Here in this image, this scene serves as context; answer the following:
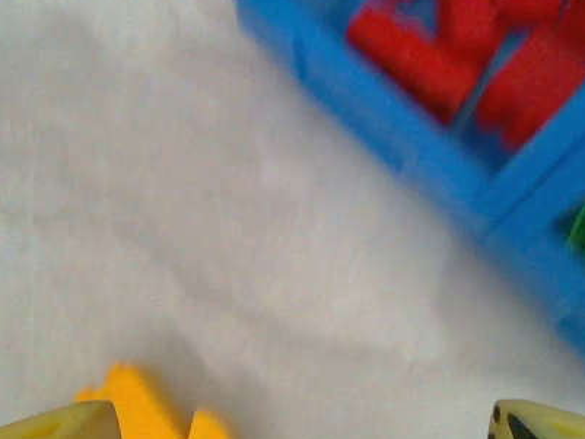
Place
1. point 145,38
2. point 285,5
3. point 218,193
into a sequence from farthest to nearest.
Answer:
point 145,38 → point 218,193 → point 285,5

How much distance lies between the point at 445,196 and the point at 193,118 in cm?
13.7

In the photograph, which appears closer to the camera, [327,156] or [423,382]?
[423,382]

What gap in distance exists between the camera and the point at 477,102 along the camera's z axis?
0.271m

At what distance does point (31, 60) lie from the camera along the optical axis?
30.9 cm

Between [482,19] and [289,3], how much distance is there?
9.1 centimetres

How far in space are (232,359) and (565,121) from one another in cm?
16.8

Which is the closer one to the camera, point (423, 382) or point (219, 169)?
point (423, 382)

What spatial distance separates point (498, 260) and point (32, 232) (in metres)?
0.217

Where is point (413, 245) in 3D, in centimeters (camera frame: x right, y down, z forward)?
(5.7, 1.2, 27.2)

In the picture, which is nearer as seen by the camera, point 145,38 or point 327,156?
point 327,156

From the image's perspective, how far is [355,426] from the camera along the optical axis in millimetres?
250

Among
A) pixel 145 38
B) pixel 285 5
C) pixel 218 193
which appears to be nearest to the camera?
pixel 285 5

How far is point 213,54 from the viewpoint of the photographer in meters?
0.305

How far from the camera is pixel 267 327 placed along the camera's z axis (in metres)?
0.264

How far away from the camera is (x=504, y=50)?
0.289 metres

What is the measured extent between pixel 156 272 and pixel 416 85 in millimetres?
149

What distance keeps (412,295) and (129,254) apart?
0.444ft

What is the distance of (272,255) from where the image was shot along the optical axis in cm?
27.3

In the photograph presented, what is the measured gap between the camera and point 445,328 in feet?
0.854

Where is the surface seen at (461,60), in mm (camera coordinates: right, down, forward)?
(79, -74, 264)

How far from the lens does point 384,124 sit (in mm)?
234

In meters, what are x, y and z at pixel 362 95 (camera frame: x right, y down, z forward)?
(0.029, -0.051, 0.235)
